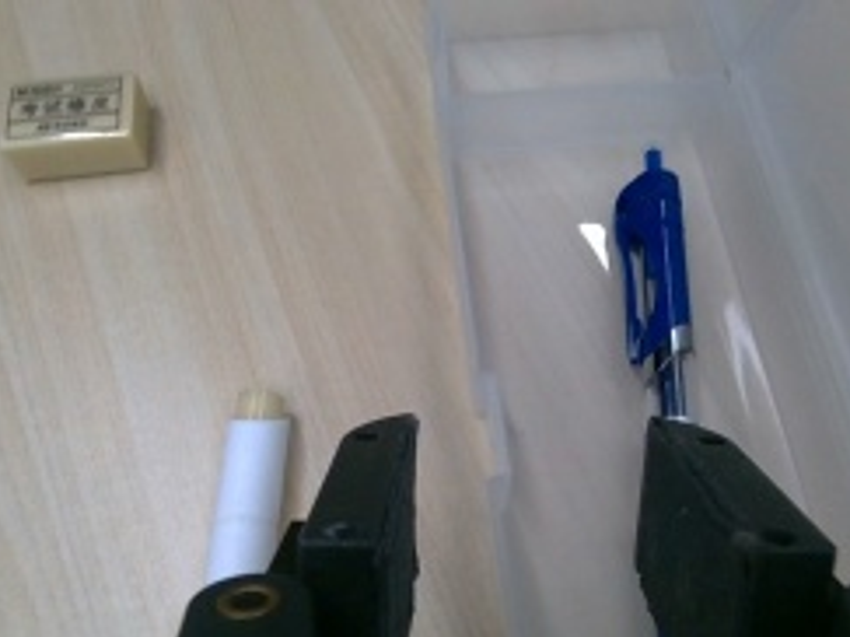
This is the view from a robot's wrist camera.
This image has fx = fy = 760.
- In 'from the camera, the blue ballpoint pen @ 648,204 is on the ___ of the eraser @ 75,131', which option is correct, left or right?
1) right
2) left
- 1)
- Treating the image as a 2D array with row 0 at the bottom, is the slim white pen @ 250,484 in a higher-numbered row than the eraser?
1) yes
2) no
- 2)
- Would rotating the camera to the left push the eraser further from the centre of view?
1) no
2) yes
- 1)
- Which way, leftward or rightward in the camera's view, must the slim white pen @ 250,484 be slid to knock into the blue ballpoint pen @ 648,204?
1) leftward
2) rightward
- 2)
- Which direction of camera yaw, right or left, would bring the slim white pen @ 250,484 closer to the middle of the image?
1) right
2) left
- 2)
